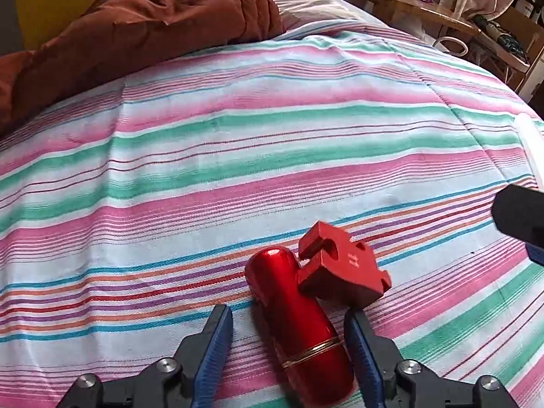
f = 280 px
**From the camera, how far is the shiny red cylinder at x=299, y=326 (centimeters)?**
10.3 cm

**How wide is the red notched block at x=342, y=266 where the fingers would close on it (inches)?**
1.1 in

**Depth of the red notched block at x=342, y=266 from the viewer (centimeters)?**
10.8 cm

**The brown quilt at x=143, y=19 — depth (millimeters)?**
183 mm

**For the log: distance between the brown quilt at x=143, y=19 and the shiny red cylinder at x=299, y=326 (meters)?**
0.294 m

